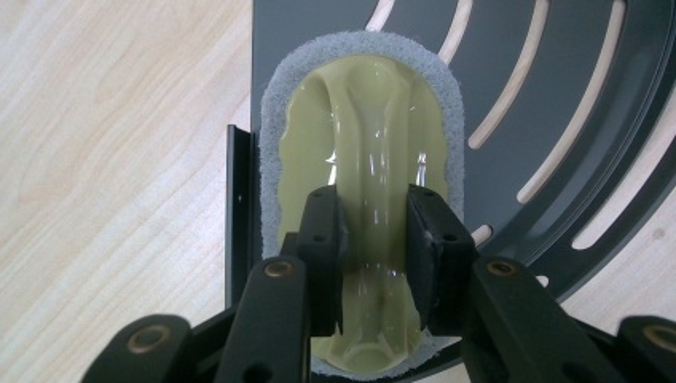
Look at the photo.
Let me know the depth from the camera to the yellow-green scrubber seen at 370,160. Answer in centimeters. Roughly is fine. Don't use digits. nine centimetres
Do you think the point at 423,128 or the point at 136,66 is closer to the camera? the point at 423,128
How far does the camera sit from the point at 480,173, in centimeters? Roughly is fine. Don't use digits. nineteen centimetres
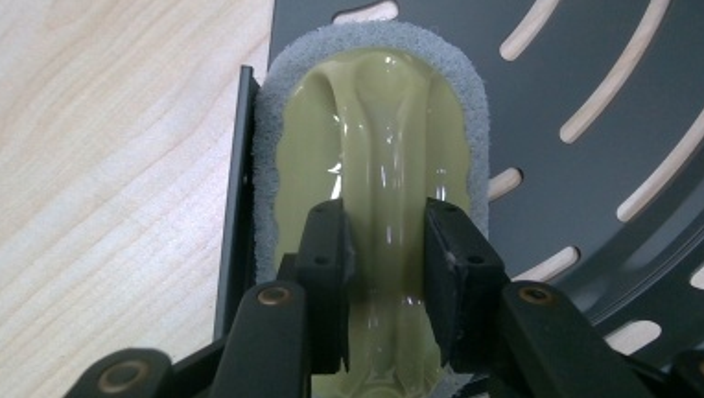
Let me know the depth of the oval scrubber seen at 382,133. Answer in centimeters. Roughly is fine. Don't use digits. nine centimetres
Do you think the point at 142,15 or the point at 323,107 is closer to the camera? the point at 323,107
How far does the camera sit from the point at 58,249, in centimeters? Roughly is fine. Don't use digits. fifteen centimetres
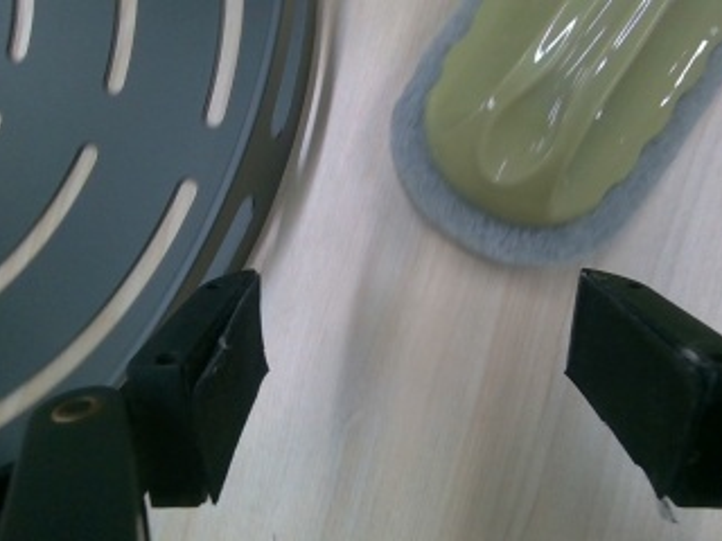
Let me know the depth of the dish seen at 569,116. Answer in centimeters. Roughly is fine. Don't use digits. thirteen centimetres
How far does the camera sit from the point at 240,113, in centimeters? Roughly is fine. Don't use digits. seventeen centimetres
